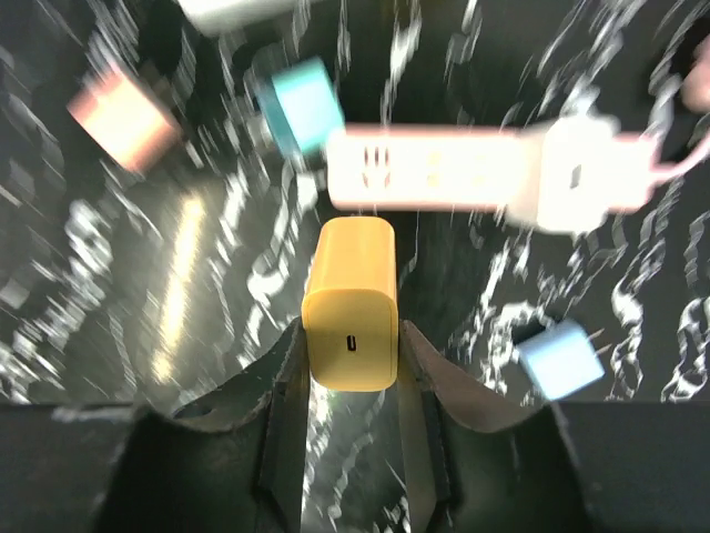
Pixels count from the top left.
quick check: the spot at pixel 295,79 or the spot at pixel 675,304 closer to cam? spot at pixel 295,79
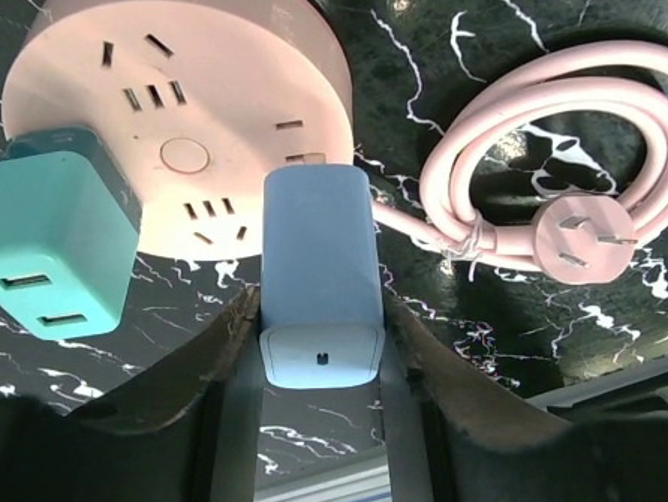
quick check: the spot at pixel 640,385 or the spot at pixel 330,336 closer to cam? spot at pixel 330,336
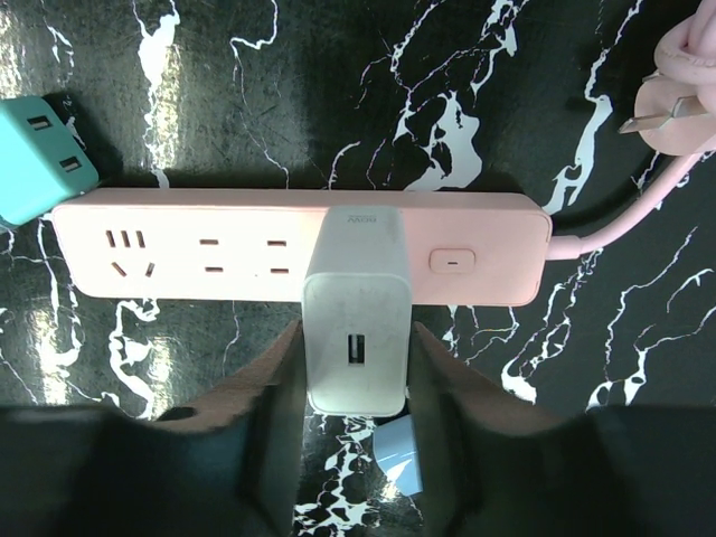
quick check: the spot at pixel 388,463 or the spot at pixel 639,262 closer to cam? spot at pixel 639,262
